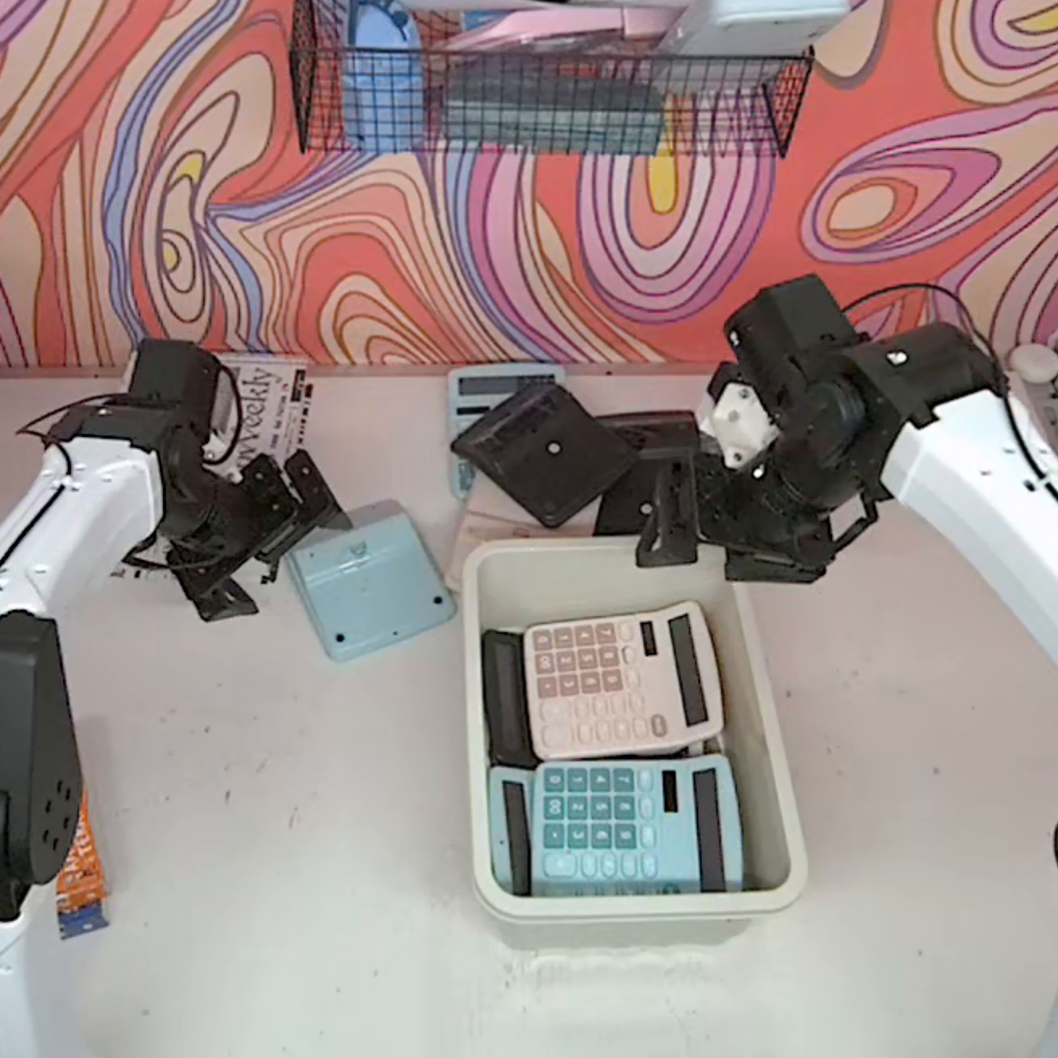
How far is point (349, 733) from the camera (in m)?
0.97
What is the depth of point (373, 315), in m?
1.22
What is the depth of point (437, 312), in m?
1.22
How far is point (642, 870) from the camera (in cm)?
82.7
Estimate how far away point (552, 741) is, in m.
0.90
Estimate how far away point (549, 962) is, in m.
0.85
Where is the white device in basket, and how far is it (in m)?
(758, 8), 0.719 m
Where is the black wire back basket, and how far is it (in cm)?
(368, 81), 80.9 cm
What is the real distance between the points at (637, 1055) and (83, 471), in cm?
54.8
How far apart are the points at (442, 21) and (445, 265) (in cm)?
34.3
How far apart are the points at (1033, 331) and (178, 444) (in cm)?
95.4
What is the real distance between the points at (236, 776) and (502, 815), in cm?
22.6
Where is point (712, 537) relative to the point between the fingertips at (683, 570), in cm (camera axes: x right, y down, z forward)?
-0.3, -2.8, -10.6
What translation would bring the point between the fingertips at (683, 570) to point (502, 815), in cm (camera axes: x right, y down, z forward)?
-12.8, 18.1, 2.3
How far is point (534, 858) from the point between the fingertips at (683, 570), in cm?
23.1
